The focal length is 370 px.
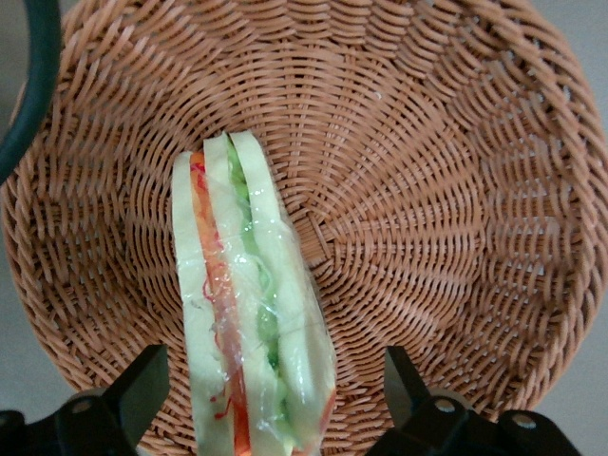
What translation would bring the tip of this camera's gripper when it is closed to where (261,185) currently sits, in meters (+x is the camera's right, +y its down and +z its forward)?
(-0.008, -0.074, 0.001)

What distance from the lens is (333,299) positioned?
8.95 inches

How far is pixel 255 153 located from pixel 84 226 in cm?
11.3

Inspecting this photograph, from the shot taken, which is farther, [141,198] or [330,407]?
[141,198]

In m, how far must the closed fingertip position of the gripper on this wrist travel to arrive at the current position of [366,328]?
0.084

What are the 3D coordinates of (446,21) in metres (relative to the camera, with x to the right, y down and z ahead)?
(0.061, -0.092, 0.160)

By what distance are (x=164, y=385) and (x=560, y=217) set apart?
18.9 centimetres

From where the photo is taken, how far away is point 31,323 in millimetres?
195

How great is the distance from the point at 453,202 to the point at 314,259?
8.5cm

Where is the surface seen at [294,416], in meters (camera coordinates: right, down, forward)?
(-0.004, 0.066, 0.132)

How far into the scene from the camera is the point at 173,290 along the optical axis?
0.758ft

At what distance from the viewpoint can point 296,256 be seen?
0.161m

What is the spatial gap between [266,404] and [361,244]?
111mm

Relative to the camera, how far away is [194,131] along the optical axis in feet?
0.679

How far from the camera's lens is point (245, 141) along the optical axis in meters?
0.175

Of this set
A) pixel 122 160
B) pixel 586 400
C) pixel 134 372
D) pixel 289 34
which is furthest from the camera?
pixel 586 400

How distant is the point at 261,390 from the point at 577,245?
0.507 ft

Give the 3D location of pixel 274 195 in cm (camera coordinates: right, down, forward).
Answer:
(-1.5, -1.7, 16.5)

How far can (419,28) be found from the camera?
167 millimetres

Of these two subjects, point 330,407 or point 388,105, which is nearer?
point 330,407

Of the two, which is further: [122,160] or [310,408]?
[122,160]

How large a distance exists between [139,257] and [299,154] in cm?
11.8

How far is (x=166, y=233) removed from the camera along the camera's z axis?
223 mm

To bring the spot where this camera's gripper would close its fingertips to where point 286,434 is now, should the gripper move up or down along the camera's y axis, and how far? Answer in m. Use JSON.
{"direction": "down", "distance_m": 0.019}

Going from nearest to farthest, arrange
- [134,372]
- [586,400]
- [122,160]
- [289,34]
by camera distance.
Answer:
1. [134,372]
2. [289,34]
3. [122,160]
4. [586,400]

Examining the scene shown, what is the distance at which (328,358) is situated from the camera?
14.8 cm

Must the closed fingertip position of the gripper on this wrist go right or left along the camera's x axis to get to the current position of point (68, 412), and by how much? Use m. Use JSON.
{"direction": "left", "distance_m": 0.053}
